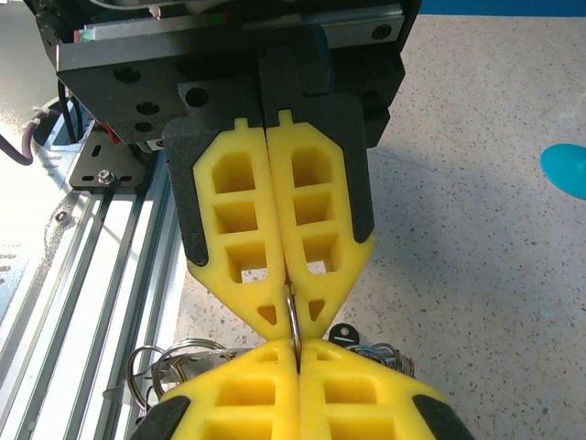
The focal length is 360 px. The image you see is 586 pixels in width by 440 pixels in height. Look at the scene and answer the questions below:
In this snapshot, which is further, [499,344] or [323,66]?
[499,344]

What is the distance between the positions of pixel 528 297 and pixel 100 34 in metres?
0.320

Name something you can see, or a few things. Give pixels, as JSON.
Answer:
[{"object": "keyring", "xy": [291, 316]}]

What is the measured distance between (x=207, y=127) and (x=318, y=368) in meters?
0.064

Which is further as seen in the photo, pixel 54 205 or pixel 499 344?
pixel 54 205

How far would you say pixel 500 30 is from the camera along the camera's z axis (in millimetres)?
506

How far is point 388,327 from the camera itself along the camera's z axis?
265 mm

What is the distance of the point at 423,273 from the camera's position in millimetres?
290

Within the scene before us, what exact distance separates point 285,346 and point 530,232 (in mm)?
313

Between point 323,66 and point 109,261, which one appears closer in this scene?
point 323,66

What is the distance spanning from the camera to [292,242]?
9.5 cm

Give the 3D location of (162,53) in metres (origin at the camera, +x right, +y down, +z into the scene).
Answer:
(-0.034, -0.044, 0.092)

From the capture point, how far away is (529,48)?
1.584 ft

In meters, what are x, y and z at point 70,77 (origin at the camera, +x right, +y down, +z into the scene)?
(-0.058, -0.038, 0.091)

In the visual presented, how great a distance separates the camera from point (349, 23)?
0.105 metres

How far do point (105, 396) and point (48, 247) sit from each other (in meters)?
0.137

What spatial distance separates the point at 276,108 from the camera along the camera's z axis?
9.3 centimetres

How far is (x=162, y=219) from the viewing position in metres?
0.319
